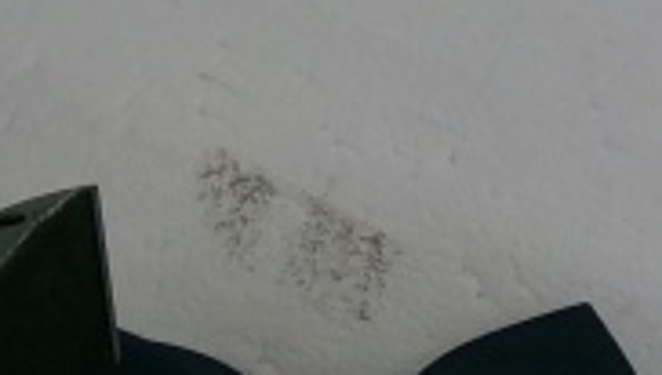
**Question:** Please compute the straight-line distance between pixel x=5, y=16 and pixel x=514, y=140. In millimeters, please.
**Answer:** I get 136 mm.

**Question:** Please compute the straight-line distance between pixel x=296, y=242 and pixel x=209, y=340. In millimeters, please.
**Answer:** I get 29 mm.

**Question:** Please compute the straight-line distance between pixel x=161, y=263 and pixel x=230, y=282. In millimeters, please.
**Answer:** I get 16 mm.

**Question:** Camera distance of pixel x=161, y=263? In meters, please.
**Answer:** It's roughly 0.176 m from the lens.

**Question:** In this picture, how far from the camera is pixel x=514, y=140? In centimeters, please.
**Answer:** I'd estimate 18.9 cm.

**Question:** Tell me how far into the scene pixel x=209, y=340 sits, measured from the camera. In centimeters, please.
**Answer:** Its depth is about 16.7 cm.

